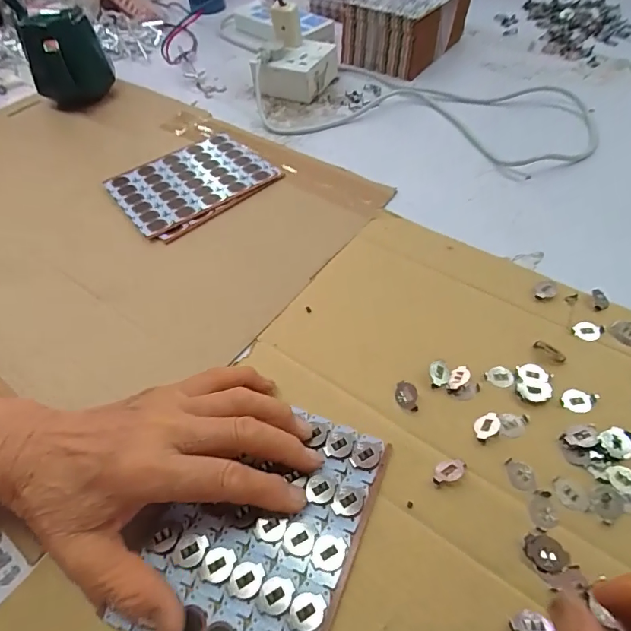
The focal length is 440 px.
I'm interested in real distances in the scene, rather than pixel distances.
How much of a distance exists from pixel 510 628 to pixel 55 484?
0.244 m

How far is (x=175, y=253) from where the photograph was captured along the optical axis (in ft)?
1.341

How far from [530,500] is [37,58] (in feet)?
2.332

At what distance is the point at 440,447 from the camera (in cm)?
28.7

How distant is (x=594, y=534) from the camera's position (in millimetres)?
249

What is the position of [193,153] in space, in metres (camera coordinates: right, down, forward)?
(-0.140, -0.185, 0.505)

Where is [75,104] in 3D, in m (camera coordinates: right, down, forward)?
(-0.332, -0.292, 0.611)

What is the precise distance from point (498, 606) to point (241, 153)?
0.471m

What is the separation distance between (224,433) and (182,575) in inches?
3.21

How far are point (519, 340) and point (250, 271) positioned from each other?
22.7cm

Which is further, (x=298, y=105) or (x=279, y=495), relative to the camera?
(x=298, y=105)

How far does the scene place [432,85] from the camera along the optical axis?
1.948 ft

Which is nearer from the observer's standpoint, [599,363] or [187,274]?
[599,363]

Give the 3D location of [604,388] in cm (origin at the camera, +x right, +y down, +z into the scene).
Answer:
(19.9, 5.0, 30.4)

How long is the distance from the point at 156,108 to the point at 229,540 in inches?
21.72

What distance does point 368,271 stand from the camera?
15.48 inches

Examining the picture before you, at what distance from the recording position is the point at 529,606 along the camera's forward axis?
9.02 inches

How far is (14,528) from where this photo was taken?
27.2 centimetres

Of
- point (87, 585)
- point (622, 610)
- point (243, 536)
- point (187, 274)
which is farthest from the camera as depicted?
point (187, 274)

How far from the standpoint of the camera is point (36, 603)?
0.803ft

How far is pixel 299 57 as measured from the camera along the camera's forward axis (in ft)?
1.894

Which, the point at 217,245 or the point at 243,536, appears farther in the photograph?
the point at 217,245

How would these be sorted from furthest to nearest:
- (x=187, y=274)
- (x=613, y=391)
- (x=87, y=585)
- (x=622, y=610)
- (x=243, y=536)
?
(x=187, y=274), (x=613, y=391), (x=243, y=536), (x=87, y=585), (x=622, y=610)
